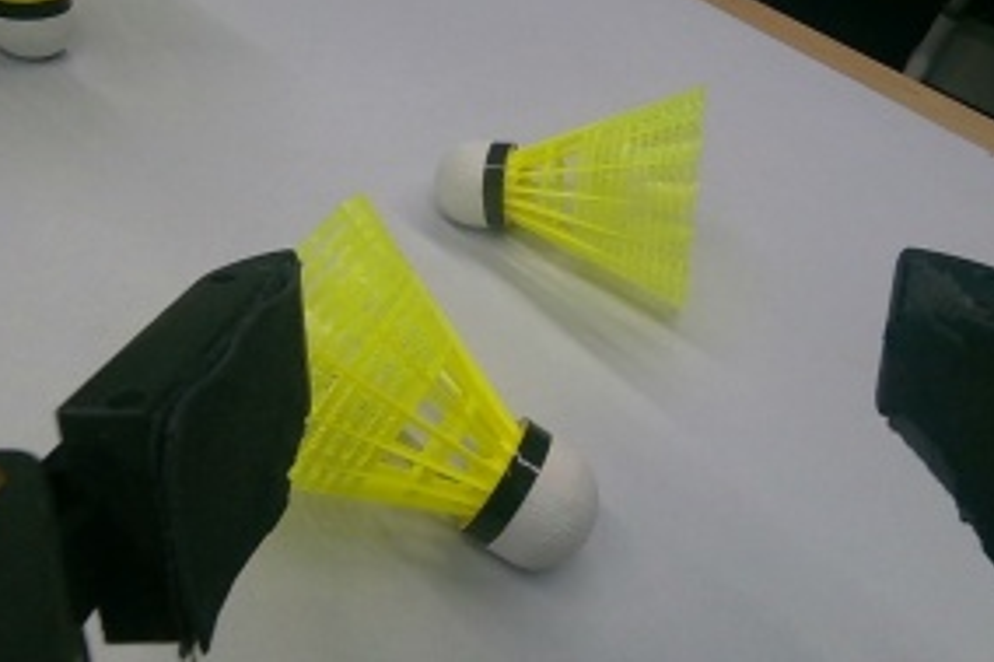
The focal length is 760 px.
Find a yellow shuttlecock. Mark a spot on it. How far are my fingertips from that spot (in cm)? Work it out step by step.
Where the fingertips would meet: pixel (587, 286), depth ~ 11.2 cm
Yellow shuttlecock: pixel (418, 443), depth ~ 14.9 cm
Forward = object depth - fingertip depth = 14.9 - 11.2 = 3.7 cm
Right of the fingertips ~ -3.0 cm
Down from the fingertips ~ 3.3 cm
Straight-line distance = sqrt(forward**2 + right**2 + down**2) = sqrt(3.7**2 + (-3.0)**2 + 3.3**2) = 5.8 cm
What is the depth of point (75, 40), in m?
0.27
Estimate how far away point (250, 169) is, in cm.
23.8
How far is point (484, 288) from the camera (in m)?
0.22
